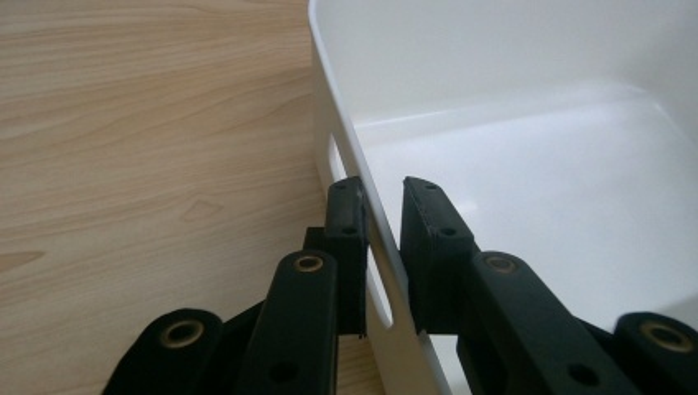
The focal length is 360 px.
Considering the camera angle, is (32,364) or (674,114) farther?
(674,114)

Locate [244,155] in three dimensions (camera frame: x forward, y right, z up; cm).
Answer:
(20.6, -6.0, 2.5)

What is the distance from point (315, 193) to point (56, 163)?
141 mm

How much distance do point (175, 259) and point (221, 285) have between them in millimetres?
27

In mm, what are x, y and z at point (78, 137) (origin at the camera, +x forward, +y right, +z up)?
(201, -154, 34)

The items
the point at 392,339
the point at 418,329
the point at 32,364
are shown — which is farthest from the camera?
the point at 32,364

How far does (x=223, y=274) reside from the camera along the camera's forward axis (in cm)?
17.4

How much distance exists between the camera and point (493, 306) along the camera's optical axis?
2.44 inches

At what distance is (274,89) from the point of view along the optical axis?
0.232m

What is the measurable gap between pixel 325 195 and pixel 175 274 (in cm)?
8.4

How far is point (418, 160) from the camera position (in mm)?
214

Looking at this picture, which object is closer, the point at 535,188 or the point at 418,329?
the point at 418,329

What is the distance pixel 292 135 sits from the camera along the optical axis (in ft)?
0.710

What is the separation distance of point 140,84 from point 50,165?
0.228ft

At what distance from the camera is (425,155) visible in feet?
0.711

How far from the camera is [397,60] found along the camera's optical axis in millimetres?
196

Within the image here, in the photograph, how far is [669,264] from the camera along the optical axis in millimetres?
203

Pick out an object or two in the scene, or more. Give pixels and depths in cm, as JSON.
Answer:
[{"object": "tub", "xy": [525, 165], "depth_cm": 22.3}]
